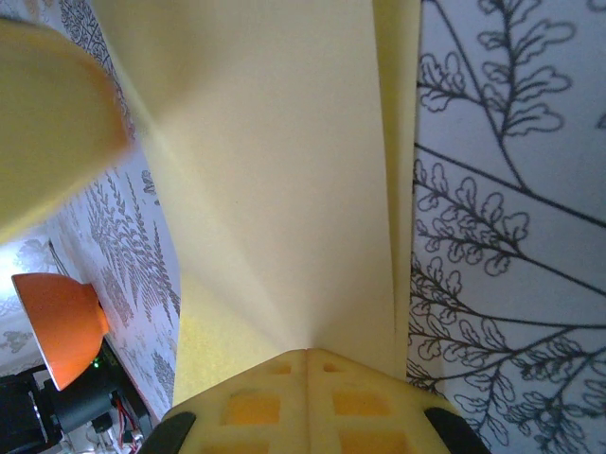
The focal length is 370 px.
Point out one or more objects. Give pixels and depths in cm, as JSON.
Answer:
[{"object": "paper", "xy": [285, 189], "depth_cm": 7.9}, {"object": "narrow folded strip", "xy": [398, 142], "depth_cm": 5.5}]

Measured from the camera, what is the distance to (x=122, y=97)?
0.440 feet

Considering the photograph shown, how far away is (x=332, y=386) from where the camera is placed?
0.232ft

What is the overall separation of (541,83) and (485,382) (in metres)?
0.04

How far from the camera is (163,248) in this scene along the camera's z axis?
0.16 meters

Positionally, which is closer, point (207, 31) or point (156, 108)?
point (207, 31)

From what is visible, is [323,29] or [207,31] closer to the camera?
[323,29]

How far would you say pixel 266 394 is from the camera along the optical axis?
71 millimetres

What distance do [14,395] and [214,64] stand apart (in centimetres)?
43.8

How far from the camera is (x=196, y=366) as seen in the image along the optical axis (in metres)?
0.16

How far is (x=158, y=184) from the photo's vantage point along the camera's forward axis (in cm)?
13.5

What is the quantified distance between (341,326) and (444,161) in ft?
0.14

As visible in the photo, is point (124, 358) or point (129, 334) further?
point (124, 358)

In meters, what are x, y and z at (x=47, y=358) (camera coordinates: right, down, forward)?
(-0.218, 0.112, 0.309)

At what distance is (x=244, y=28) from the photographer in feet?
0.23

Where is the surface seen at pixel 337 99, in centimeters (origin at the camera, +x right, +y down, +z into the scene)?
(0.5, -2.1, 6.1)

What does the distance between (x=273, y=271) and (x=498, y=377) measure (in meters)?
0.05

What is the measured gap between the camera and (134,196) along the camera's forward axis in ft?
0.54
